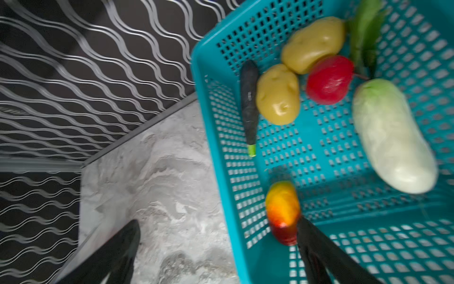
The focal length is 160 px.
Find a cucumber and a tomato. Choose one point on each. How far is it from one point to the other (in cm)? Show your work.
Cucumber: at (249, 103), depth ≈ 28.4 cm
Tomato: at (329, 80), depth ≈ 20.8 cm
Gap in the image plane ≈ 9.1 cm
Depth gap = 28.4 − 20.8 = 7.6 cm
Total distance = √(gap in the image plane² + depth gap²) = √(9.1² + 7.6²) = 11.9 cm
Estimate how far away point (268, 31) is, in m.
0.265
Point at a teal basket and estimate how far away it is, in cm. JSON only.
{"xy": [221, 117], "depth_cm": 26.3}
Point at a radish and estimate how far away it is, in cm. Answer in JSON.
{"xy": [393, 137], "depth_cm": 17.6}
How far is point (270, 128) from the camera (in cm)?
28.9
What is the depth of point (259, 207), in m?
0.241
